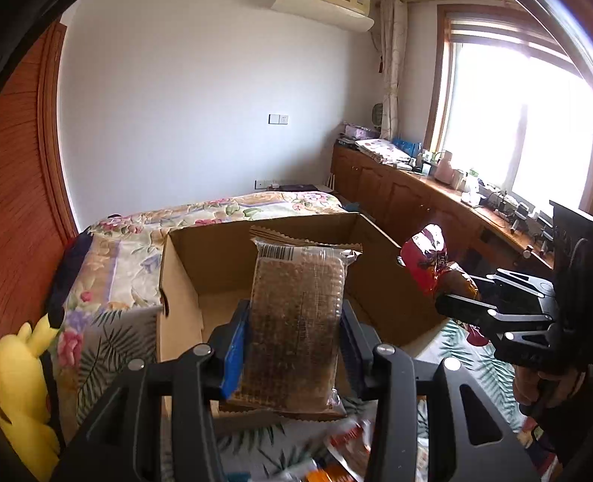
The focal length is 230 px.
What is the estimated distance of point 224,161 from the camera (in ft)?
5.830

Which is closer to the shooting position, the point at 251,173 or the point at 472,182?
the point at 472,182

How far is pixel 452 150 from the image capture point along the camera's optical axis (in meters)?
1.464

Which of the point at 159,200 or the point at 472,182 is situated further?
the point at 159,200

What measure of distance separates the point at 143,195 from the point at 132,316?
174.0 centimetres

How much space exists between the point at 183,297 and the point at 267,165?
1.860 m

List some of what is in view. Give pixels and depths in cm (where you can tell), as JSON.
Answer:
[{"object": "cardboard box", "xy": [218, 267], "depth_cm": 32.8}, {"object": "clear-wrapped brown cracker pack", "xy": [297, 316]}]

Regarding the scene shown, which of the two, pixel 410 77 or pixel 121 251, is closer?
pixel 121 251

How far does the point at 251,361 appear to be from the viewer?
0.090 metres

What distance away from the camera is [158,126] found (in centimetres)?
136.6

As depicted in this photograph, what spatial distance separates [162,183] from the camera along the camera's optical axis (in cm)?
162.7

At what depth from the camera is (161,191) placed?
166.1cm

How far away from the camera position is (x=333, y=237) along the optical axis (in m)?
0.382

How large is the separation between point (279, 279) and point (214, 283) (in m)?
0.269

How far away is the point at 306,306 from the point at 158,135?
188.5 cm

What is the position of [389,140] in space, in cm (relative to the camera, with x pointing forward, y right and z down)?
(175.4, 81.0, -87.8)

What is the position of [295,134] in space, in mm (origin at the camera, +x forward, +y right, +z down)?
(1895, -6, -942)

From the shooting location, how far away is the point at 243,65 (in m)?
1.373
